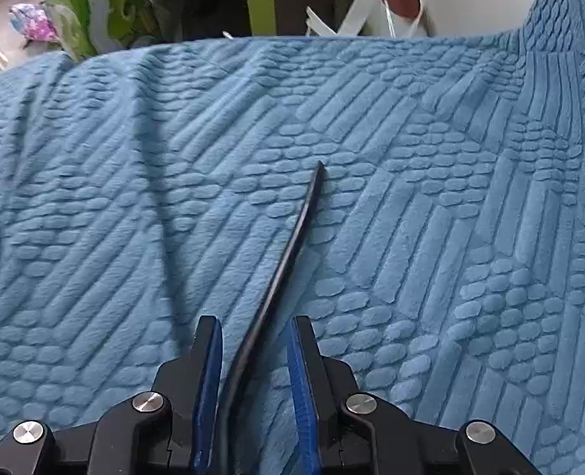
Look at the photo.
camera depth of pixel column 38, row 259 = 16.4 centimeters.
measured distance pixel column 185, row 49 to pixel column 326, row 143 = 12.9 centimeters.
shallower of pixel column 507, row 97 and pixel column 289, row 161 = Pixel column 289, row 161.
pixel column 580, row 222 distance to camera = 18.6 centimeters.
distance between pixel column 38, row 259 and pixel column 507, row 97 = 30.7 centimeters.
